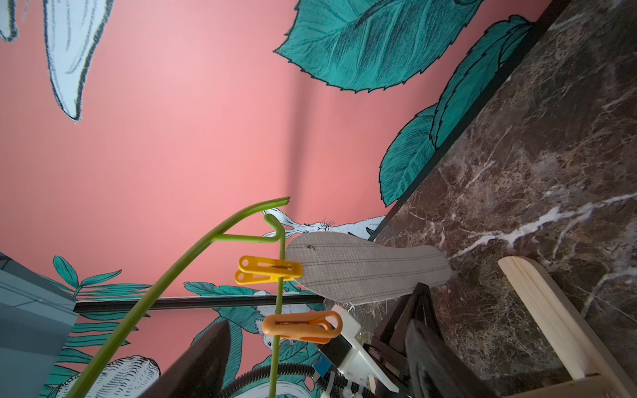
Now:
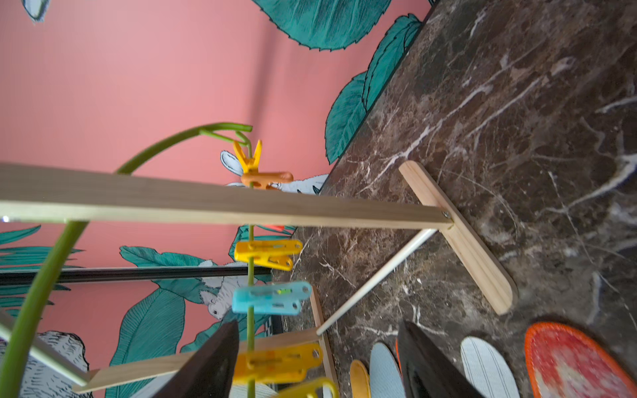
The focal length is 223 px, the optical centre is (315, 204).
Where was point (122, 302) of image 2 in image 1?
[189, 330]
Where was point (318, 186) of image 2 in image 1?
[373, 227]
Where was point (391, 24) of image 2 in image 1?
[478, 37]
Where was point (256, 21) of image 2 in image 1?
[286, 75]
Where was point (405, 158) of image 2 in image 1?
[509, 246]
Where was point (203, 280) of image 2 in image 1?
[258, 308]
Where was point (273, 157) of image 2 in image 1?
[317, 205]
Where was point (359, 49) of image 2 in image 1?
[426, 79]
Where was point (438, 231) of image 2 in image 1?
out of view
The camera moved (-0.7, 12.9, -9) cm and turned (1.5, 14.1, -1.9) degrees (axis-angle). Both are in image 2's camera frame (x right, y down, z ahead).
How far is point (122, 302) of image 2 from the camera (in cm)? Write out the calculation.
Same point in image 1: (189, 330)
Lens distortion: small, but non-square pixels can throw off triangulation
Depth ≈ 79.8 cm
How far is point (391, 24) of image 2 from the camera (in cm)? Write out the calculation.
Same point in image 1: (478, 37)
Lens distortion: small, but non-square pixels can throw off triangulation
Depth ≈ 39.8 cm
